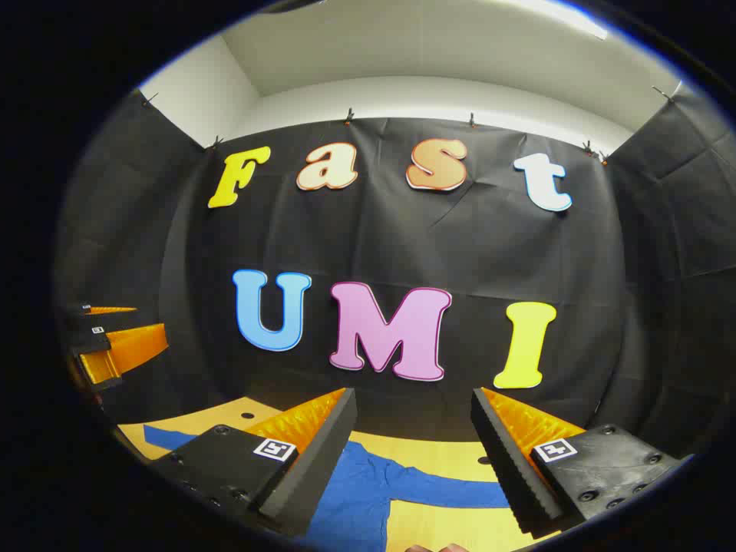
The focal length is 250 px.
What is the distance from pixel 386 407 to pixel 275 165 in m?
1.09

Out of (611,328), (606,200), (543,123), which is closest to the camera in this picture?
(611,328)

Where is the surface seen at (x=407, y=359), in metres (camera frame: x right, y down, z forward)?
(0.105, 0.271, 0.660)

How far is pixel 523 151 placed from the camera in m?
0.70

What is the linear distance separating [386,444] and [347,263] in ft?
2.30

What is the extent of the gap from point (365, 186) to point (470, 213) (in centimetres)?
35.6

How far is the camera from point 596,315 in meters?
0.53

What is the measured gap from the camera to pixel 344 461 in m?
0.53

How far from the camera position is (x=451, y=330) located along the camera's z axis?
2.109ft

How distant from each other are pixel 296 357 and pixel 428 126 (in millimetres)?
1093

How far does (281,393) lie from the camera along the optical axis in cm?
79.1

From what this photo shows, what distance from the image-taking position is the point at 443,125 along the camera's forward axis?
30.85 inches

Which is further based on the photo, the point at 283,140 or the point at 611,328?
the point at 283,140

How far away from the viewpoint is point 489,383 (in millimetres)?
599

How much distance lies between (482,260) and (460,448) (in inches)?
28.21

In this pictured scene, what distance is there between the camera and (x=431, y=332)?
65.0cm

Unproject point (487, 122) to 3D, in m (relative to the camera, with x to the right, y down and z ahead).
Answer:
(0.482, -0.782, 0.789)

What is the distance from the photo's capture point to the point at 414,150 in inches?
30.53

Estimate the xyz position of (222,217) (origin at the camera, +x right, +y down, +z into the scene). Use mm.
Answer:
(-625, -274, 880)

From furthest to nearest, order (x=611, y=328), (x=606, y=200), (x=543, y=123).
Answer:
(x=543, y=123) → (x=606, y=200) → (x=611, y=328)

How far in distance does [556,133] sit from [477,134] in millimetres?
468

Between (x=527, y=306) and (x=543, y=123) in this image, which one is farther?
(x=543, y=123)

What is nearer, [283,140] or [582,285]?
[582,285]
